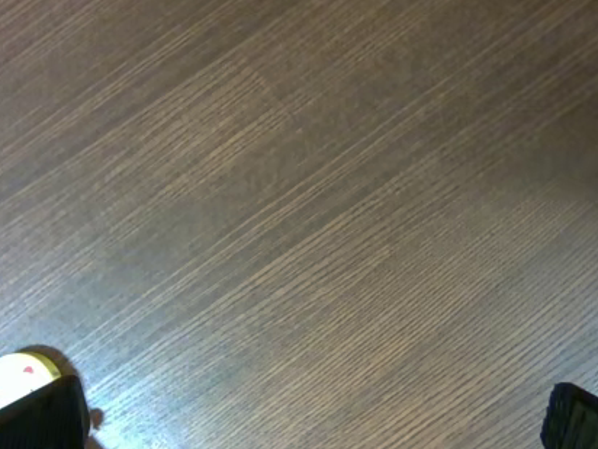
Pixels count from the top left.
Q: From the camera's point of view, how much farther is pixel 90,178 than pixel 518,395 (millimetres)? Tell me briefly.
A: 40 millimeters behind.
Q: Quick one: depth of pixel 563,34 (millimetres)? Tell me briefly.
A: Roughly 261 millimeters from the viewpoint.
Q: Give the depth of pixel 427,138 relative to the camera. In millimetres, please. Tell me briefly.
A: 267 millimeters from the camera.
